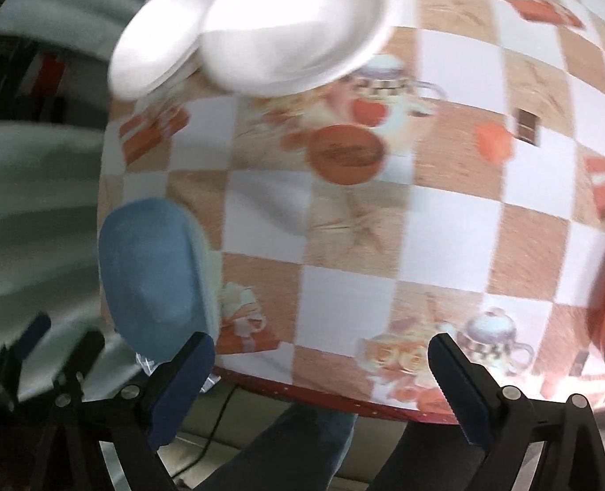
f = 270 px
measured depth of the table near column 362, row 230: 6.1 in
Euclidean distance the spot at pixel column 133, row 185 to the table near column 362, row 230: 7.8 in
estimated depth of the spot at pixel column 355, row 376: 6.6 in
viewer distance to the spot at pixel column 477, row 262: 5.2 in
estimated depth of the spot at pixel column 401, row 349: 6.1 in
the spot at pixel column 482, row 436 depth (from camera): 2.1 in
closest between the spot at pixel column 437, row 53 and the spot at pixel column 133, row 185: the spot at pixel column 437, row 53
